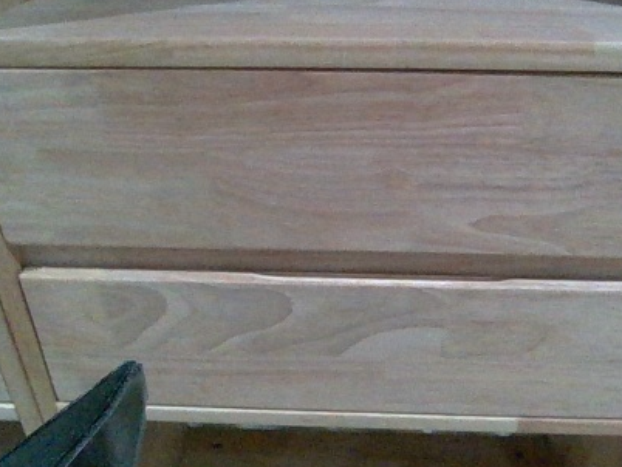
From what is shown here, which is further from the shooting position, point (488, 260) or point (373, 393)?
point (373, 393)

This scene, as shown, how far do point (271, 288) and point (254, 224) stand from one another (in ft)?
0.19

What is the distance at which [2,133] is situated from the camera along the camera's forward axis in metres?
0.43

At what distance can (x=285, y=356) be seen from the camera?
0.51m

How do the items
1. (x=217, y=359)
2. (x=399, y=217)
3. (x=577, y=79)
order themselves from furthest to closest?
(x=217, y=359)
(x=399, y=217)
(x=577, y=79)

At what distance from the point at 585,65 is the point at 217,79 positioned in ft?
0.74

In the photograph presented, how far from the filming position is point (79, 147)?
426 millimetres

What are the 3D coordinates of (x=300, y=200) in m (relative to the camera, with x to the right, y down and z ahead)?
(-0.006, -0.023, 0.429)

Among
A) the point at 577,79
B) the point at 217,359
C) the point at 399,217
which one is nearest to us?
the point at 577,79

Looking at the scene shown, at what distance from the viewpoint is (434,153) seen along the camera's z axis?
40.1 centimetres

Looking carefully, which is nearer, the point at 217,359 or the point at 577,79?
the point at 577,79

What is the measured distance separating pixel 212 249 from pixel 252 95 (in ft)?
0.42

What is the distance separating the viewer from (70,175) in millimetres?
438

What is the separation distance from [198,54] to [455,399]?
0.34 meters

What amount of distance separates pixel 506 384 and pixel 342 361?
13.8 cm

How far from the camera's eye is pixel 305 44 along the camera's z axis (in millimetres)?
374

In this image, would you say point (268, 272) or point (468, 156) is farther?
point (268, 272)

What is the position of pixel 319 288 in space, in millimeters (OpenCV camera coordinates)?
(7, 42, 469)

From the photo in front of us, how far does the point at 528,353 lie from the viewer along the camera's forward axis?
19.02 inches

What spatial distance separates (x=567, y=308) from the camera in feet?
1.50

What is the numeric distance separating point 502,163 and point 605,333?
0.574 ft

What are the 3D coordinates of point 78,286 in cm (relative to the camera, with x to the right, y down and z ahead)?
(-18.2, 4.2, 49.2)

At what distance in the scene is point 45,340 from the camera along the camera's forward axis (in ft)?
1.73
